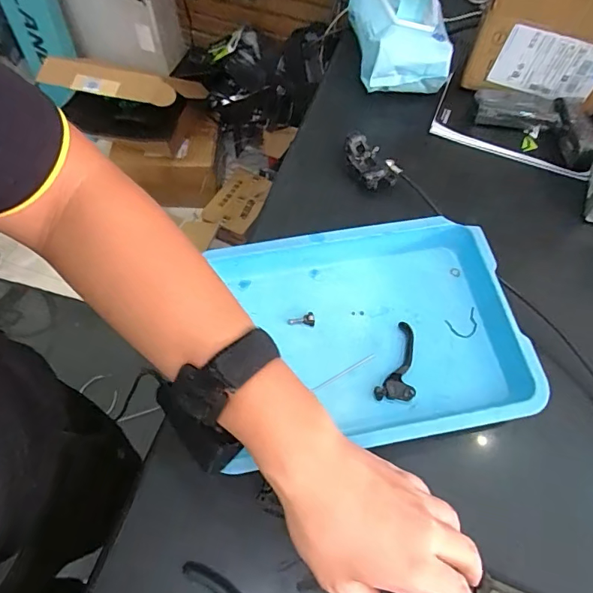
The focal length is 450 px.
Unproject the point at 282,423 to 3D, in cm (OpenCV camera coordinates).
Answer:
(-0.8, 7.3, 26.0)

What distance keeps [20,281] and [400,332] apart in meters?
1.501

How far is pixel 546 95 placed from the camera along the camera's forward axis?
61.6 cm

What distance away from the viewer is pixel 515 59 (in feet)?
1.940

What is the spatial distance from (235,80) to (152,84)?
298 millimetres

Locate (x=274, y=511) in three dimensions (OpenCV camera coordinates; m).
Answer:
(-0.019, 0.188, 0.392)

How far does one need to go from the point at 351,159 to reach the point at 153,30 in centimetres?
117.0

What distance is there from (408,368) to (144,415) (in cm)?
97.2

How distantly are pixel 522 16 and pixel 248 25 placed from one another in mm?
1082

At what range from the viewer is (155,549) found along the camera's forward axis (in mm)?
386

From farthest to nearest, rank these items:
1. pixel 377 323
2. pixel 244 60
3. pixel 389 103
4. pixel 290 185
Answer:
pixel 244 60 > pixel 290 185 > pixel 389 103 > pixel 377 323

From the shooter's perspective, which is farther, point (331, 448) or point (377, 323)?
point (377, 323)

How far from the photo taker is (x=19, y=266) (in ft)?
5.073

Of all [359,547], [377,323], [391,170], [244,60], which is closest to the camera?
[359,547]

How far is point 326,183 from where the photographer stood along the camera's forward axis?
0.709 metres

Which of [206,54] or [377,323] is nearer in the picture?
[377,323]

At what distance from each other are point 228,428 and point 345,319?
241 mm

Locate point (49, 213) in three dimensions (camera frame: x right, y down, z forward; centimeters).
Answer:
(-14.8, -5.0, 26.9)

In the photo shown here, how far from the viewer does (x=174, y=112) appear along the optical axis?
1.592 meters

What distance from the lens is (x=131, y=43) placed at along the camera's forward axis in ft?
4.488

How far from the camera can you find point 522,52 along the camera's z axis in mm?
582

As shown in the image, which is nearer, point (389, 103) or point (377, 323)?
point (377, 323)

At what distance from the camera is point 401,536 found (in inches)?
10.22
